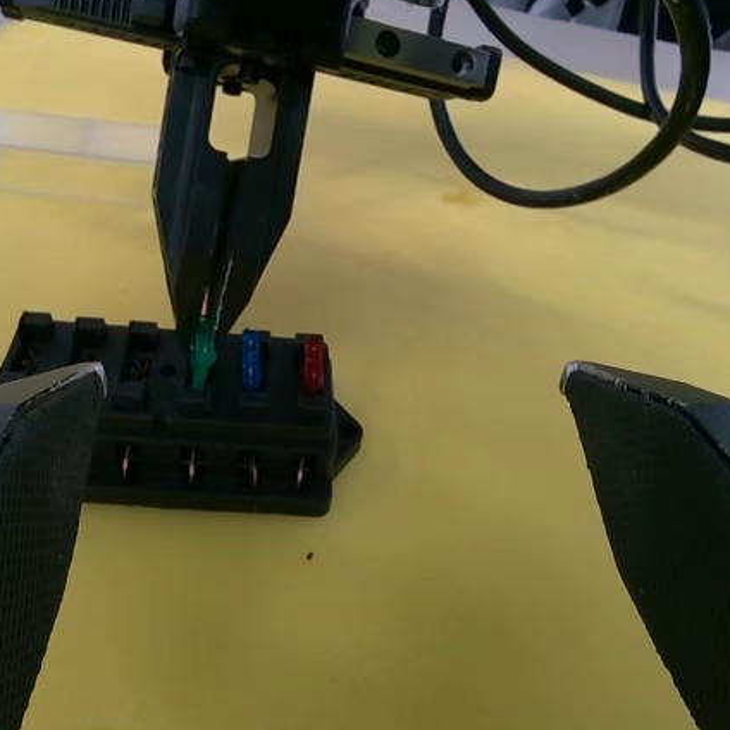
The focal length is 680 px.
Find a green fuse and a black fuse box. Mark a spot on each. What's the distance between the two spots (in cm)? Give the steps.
Green fuse: at (204, 350), depth ≈ 18.0 cm
Black fuse box: at (229, 445), depth ≈ 17.9 cm
Difference across the image ≈ 2.6 cm
Depth difference = 18.0 - 17.9 = 0.1 cm
Total distance = √(difference across the image² + depth difference²) = √(2.6² + 0.1²) = 2.6 cm
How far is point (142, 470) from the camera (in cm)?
18.3
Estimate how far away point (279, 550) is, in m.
0.18
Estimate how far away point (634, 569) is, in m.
0.08
